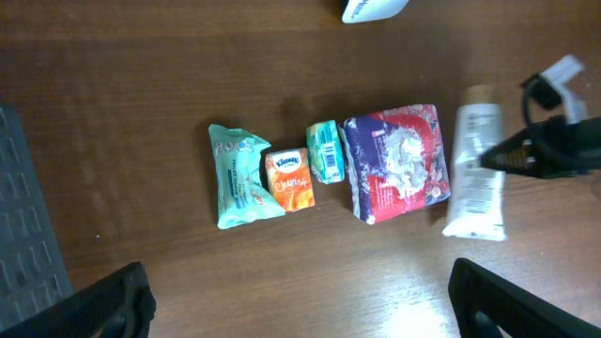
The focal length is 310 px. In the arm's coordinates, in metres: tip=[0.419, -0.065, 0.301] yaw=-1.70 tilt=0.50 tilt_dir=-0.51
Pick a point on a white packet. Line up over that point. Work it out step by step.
White packet: at (474, 178)
Spot straight below the gripper: (254, 199)
Error right in the image ≈ 0.299 m
Error up in the image ≈ 0.025 m
Image right, in the arm's axes = (cos(yaw), sin(yaw)) = (cos(-1.70), sin(-1.70)) = (-0.129, -0.992)
Image up, in the arm's axes = (-sin(yaw), cos(yaw)) = (0.992, -0.129)
Move = error right * image right + error up * image up = 0.299 * (-0.129, -0.992) + 0.025 * (0.992, -0.129) = (-0.014, -0.300) m
Goal = tip + move = (0.419, -0.065) + (-0.014, -0.300) = (0.405, -0.365) m
Length of the move = sqrt((-0.014)^2 + (-0.300)^2) = 0.300 m
Lined up before moving (within 0.02 m)? 0.300 >= 0.02, so no
